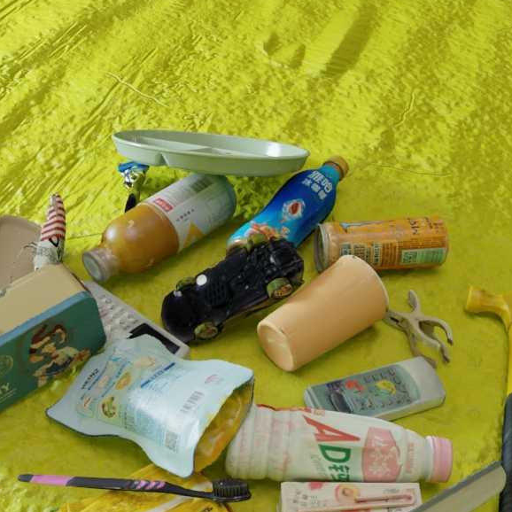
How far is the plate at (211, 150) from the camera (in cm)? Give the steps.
Opposite edges: (113, 143), (306, 162)
Real size parallel to the image plane ~ 22.6 cm
Size in the image = sqrt((306 - 113)**2 + (162 - 143)**2) = 194 px
Focal length ~ 810 px
Distance from the camera = focal length * real size / size in the image = 810 * 22.6 / 194 = 94.4 cm
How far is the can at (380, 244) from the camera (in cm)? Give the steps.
Opposite edges: (314, 248), (448, 240)
Real size parallel to the image plane ~ 15.2 cm
Size in the image = sqrt((448 - 314)**2 + (248 - 240)**2) = 134 px
Distance from the camera = focal length * real size / size in the image = 810 * 15.2 / 134 = 91.9 cm
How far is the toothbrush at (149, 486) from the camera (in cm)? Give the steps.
Opposite edges: (20, 481), (249, 489)
Real size parallel to the image plane ~ 18.4 cm
Size in the image = sqrt((249 - 20)**2 + (489 - 481)**2) = 229 px
Distance from the camera = focal length * real size / size in the image = 810 * 18.4 / 229 = 65.1 cm
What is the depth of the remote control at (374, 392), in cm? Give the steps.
Opposite edges: (307, 407), (436, 371)
Real size parallel to the image plane ~ 13.1 cm
Size in the image = sqrt((436 - 307)**2 + (407 - 371)**2) = 134 px
Distance from the camera = focal length * real size / size in the image = 810 * 13.1 / 134 = 79.2 cm
